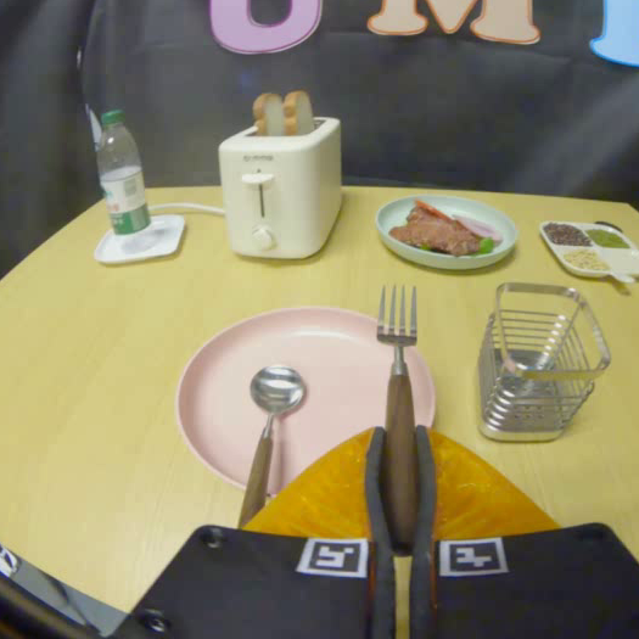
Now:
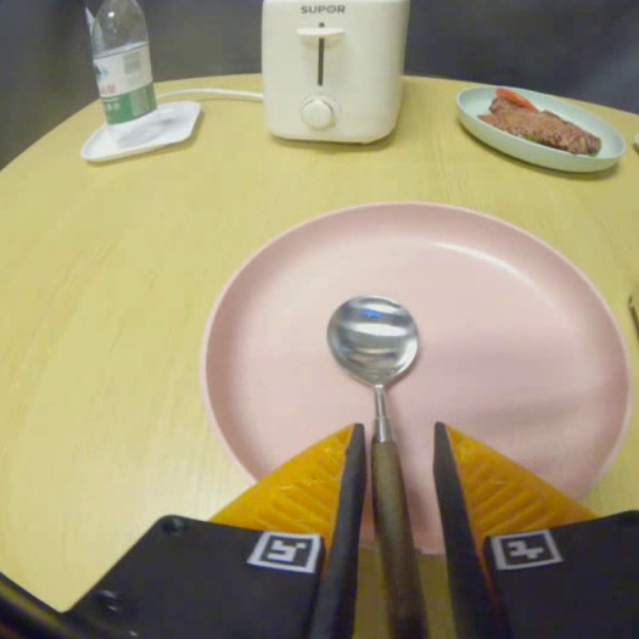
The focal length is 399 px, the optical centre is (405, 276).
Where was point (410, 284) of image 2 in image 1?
[310, 358]
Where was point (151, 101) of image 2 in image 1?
[146, 217]
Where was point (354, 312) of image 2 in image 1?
[266, 373]
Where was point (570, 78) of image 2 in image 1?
[500, 169]
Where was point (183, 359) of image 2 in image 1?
[169, 401]
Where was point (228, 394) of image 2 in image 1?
[192, 417]
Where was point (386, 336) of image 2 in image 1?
[283, 388]
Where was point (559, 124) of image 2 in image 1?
[451, 231]
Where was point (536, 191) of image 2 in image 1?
[426, 287]
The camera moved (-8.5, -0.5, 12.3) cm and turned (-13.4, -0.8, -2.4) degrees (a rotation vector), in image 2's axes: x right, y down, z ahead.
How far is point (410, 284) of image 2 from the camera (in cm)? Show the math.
Same point in image 1: (310, 358)
Lens distortion: too large to triangulate
Depth by eye ≈ 22.8 cm
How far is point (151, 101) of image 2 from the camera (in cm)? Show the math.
Same point in image 1: (146, 217)
Lens distortion: too large to triangulate
Depth by eye ≈ 31.9 cm
